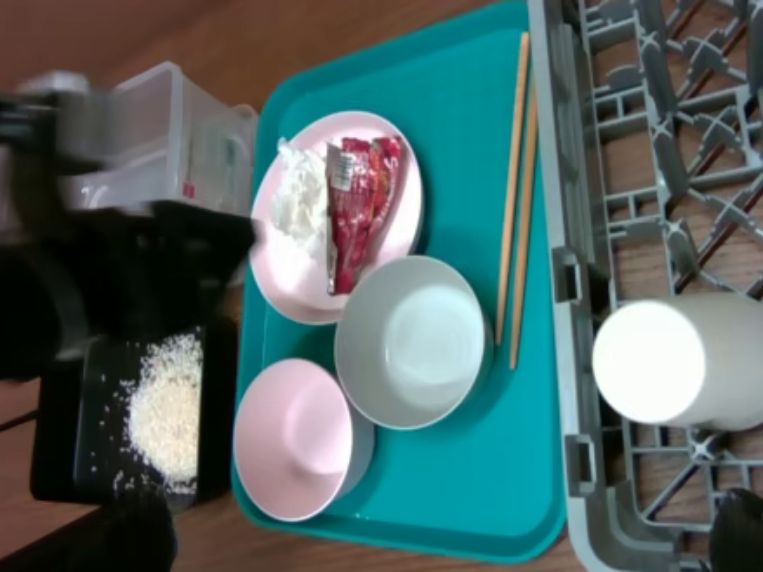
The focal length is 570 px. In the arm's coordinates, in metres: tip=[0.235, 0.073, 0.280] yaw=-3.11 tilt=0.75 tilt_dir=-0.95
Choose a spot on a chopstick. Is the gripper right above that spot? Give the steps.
Chopstick: at (504, 254)
Spot straight below the gripper: (655, 442)
Gap right in the image ≈ -0.097 m
Gap up in the image ≈ 0.129 m
Image right, in the arm's axes = (cos(yaw), sin(yaw)) = (cos(-3.11), sin(-3.11)) = (-1.000, -0.032)
Image up, in the arm's axes = (-sin(yaw), cos(yaw)) = (0.032, -1.000)
Move = gap right × image right + gap up × image up = -0.097 × (-1.000, -0.032) + 0.129 × (0.032, -1.000) = (0.101, -0.126) m
New position = tip + move = (0.235, 0.073) + (0.101, -0.126) = (0.336, -0.053) m
Length of the move = √(0.101² + (-0.126)²) = 0.161 m
Lined up (within 0.02 m)? 0.161 ≥ 0.02, so no
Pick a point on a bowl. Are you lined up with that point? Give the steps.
Bowl: at (412, 329)
Spot straight below the gripper: (655, 442)
Gap right in the image ≈ -0.174 m
Gap up in the image ≈ 0.080 m
Image right, in the arm's axes = (cos(yaw), sin(yaw)) = (cos(-3.11), sin(-3.11)) = (-1.000, -0.032)
Image up, in the arm's axes = (-sin(yaw), cos(yaw)) = (0.032, -1.000)
Move = gap right × image right + gap up × image up = -0.174 × (-1.000, -0.032) + 0.080 × (0.032, -1.000) = (0.177, -0.074) m
New position = tip + move = (0.235, 0.073) + (0.177, -0.074) = (0.412, -0.001) m
Length of the move = √(0.177² + (-0.074)²) = 0.192 m
Lined up (within 0.02 m)? 0.192 ≥ 0.02, so no
